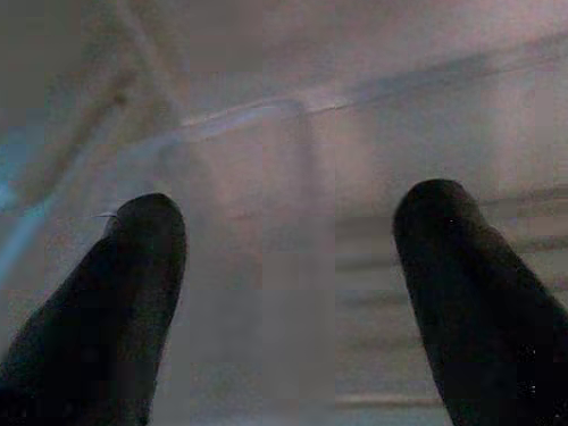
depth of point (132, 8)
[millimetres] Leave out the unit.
259
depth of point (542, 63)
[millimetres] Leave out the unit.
260
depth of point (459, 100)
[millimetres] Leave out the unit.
282
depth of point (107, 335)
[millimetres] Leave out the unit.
64
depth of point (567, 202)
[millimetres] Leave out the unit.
333
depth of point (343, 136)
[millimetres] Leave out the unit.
307
